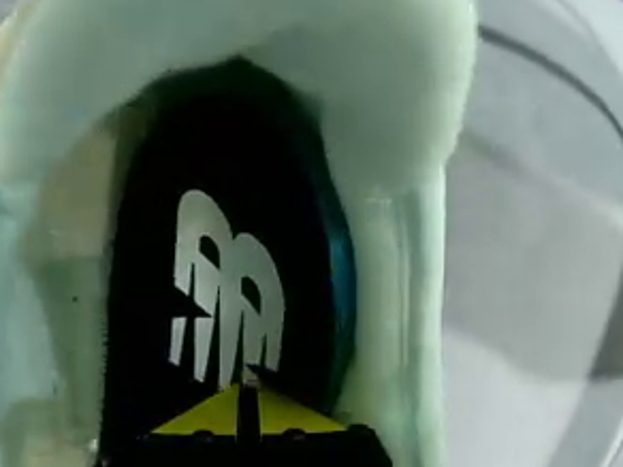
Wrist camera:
Prompt: Depth to the surface at x=534, y=252, please. Answer in a sentence.
Response: That's 0.210 m.

Prompt: What's the camera's distance to the surface at x=538, y=148? Tell me briefly.
Response: About 0.211 m.

Prompt: Can you see whether the surface at x=594, y=43 or the surface at x=225, y=408 is farther from the camera? Answer in a sentence.
Response: The surface at x=594, y=43 is the more distant one.

Prompt: Estimate depth: the surface at x=214, y=436. Answer in a sentence.
Response: Its depth is about 0.076 m.

Prompt: depth from camera for the surface at x=376, y=220
Answer in a sentence.
Response: It's about 0.098 m away.

Prompt: Is the surface at x=190, y=293 out past 0.07 m from the camera? (Y/N)
Response: Y.

Prompt: Could you tell me how far apart the surface at x=538, y=148 and the surface at x=534, y=252 really are? Tell me briefly.
Response: Just about 0.053 m.

